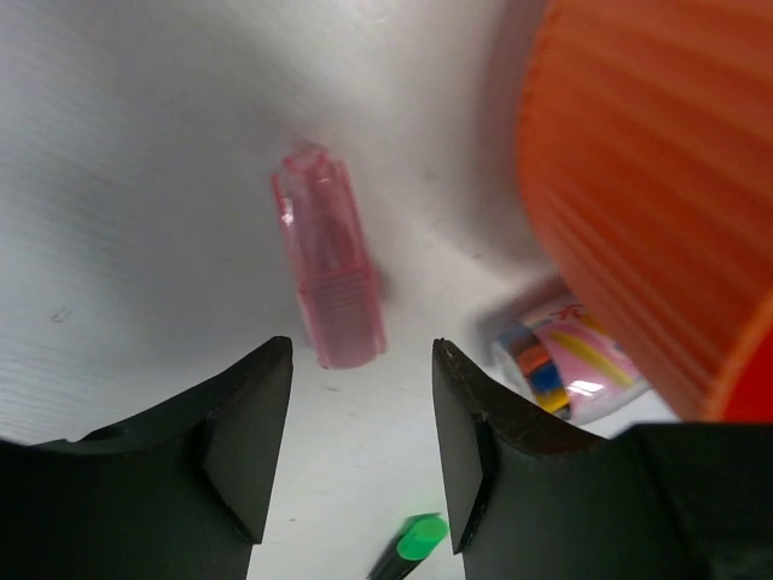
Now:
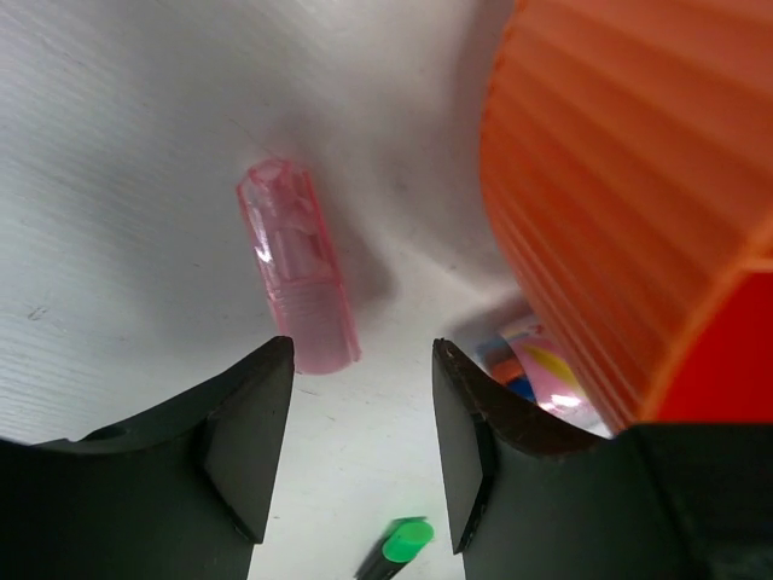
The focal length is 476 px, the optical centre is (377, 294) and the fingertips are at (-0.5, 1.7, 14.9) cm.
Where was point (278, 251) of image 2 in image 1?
[312, 242]
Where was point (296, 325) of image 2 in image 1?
[327, 318]
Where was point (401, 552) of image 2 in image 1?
[416, 550]
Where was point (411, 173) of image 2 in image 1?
[440, 162]
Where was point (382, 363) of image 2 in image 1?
[405, 356]
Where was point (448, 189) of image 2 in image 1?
[476, 176]
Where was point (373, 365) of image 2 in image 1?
[396, 358]
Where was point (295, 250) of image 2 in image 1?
[328, 241]
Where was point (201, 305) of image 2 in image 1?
[228, 300]
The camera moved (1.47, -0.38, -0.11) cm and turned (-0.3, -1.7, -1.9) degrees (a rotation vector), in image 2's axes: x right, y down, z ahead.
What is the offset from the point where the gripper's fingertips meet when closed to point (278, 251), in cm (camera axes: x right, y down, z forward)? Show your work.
Same point in image 1: (312, 242)
Lens distortion: small
Without the rotation = (312, 242) rotated by (0.3, 1.7, 1.9) degrees = (328, 238)
Parallax in x = 328 - 278 = 50 px
Pixels from centre = 328 - 377 = -49 px
Depth = (focal length · move right - pixels from centre · move ahead) / parallax = (476 · 1.47 - (-49) · (-0.11)) / 50 = (699.72 - 5.39) / 50 = 694.33 / 50 = 13.9 cm
Right of the camera = (x - centre x) · depth / focal length = (278 - 377) · 13.9 / 476 = -2.9 cm
Down from the camera = (y - centre y) · depth / focal length = (251 - 294) · 13.9 / 476 = -1.3 cm
From the fingertips = (right, down, depth) - fingertips = (-2.9, -1.3, 13.9) - (-0.5, 1.7, 14.9) = (-2.4, -3.0, -1.0) cm
Would the fingertips close on that exact spot? no
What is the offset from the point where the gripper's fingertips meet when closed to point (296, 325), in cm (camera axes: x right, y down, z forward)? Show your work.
Same point in image 1: (327, 318)
Lens distortion: small
Without the rotation = (327, 318) rotated by (0.3, 1.7, 1.9) degrees = (341, 314)
Parallax in x = 341 - 296 = 45 px
Pixels from centre = 341 - 377 = -36 px
Depth = (focal length · move right - pixels from centre · move ahead) / parallax = (476 · 1.47 - (-36) · (-0.11)) / 45 = (699.72 - 3.96) / 45 = 695.76 / 45 = 15.5 cm
Right of the camera = (x - centre x) · depth / focal length = (296 - 377) · 15.5 / 476 = -2.6 cm
Down from the camera = (y - centre y) · depth / focal length = (325 - 294) · 15.5 / 476 = 1.0 cm
From the fingertips = (right, down, depth) - fingertips = (-2.6, 1.0, 15.5) - (-0.5, 1.7, 14.9) = (-2.1, -0.7, 0.6) cm
Would the fingertips close on that exact spot? maybe
